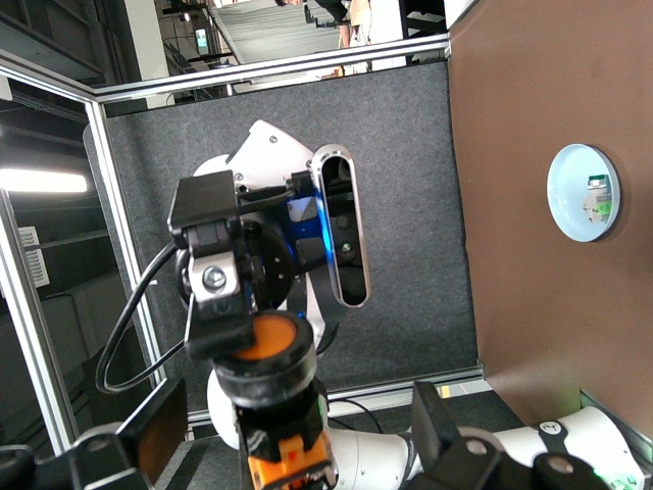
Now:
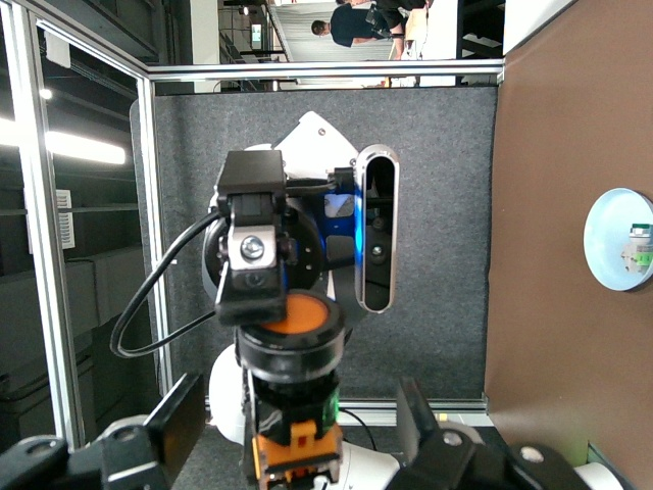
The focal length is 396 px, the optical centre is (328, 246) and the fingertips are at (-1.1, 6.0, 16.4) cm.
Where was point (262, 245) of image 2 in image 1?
[223, 273]
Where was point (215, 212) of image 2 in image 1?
[174, 244]
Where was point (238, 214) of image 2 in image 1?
[195, 246]
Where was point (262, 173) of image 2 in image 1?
[214, 199]
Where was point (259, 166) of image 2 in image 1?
[210, 193]
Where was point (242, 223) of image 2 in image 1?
[201, 253]
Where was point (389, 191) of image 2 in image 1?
[347, 189]
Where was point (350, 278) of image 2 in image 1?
[326, 276]
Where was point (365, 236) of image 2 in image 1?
[332, 235]
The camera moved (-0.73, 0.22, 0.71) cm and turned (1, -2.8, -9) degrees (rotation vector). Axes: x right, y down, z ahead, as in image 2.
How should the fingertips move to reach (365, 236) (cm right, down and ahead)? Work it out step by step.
In image 1: (332, 235)
Lens distortion: small
With the camera's turn undone = (332, 235) rotated by (-1, 2.8, 9) degrees = (352, 244)
Disparity in x = 352 − 365 = -13 px
Pixels from centre = 352 − 328 = 24 px
Depth = (focal length × move right − pixels from centre × move ahead) ÷ disparity = (396 × (-0.73) − 24 × 0.71) ÷ (-13) = (-289.08 − 17.04) ÷ (-13) = -306.12 ÷ (-13) = 23.5 cm
Right of the camera = (x − centre x) × depth ÷ focal length = (365 − 328) × 23.5 ÷ 396 = 2.2 cm
Down from the camera = (y − centre y) × depth ÷ focal length = (236 − 246) × 23.5 ÷ 396 = -0.6 cm
From the fingertips = (right, down, depth) − fingertips = (2.2, -0.6, 23.5) − (-1.1, 6.0, 16.4) = (3.3, -6.6, 7.1) cm
Would the fingertips close on that exact spot? no
